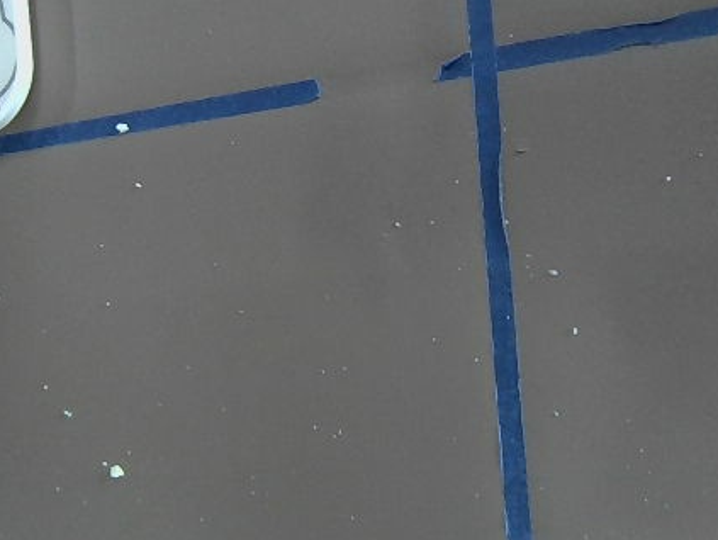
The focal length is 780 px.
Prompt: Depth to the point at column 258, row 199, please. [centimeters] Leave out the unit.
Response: 35

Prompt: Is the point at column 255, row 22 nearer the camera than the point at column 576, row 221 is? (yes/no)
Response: no

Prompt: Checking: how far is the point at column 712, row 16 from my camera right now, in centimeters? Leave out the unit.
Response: 27

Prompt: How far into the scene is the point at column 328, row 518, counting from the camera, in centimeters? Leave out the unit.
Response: 34

